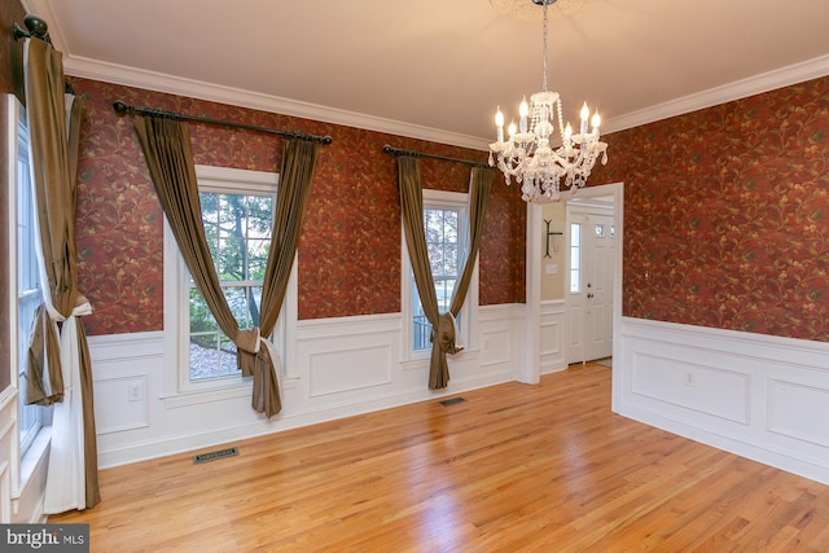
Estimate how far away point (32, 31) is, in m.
2.04
